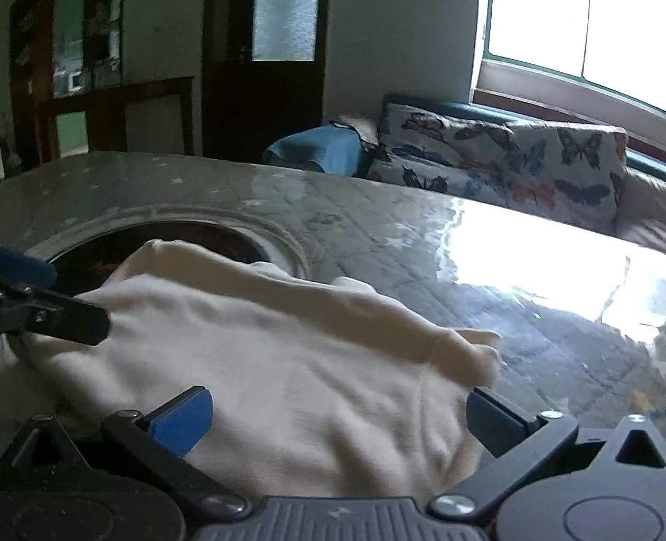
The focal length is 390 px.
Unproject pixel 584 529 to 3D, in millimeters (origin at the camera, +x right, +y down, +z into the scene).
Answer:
(37, 37, 39)

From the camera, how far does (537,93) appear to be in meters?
2.04

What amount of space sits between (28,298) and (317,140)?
1.39 metres

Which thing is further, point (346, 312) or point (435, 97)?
point (435, 97)

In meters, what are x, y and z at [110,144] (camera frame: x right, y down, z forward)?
(-1.782, -1.031, 2.649)

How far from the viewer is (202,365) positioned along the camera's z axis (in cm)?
19.3

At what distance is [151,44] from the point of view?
7.419 ft

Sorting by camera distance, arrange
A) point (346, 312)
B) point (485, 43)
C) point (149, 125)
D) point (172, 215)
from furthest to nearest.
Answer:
point (149, 125)
point (485, 43)
point (172, 215)
point (346, 312)

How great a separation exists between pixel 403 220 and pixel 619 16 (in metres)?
2.73

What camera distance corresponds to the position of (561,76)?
2.02m

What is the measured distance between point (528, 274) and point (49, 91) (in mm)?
4869

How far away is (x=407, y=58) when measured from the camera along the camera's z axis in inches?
69.96

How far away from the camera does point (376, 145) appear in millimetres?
1701

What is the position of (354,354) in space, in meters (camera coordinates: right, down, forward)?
(0.011, 0.045, 0.205)

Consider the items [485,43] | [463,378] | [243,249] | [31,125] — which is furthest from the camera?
[31,125]

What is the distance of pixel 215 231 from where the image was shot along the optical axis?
389 mm

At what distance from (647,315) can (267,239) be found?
1.268ft

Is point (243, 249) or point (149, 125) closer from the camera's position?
point (243, 249)

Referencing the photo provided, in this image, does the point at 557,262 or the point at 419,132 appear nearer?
the point at 557,262

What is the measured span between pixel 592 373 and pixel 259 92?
2589 mm

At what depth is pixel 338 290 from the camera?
0.24 metres

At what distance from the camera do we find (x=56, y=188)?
0.53 metres

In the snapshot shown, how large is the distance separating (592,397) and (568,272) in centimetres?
18.1
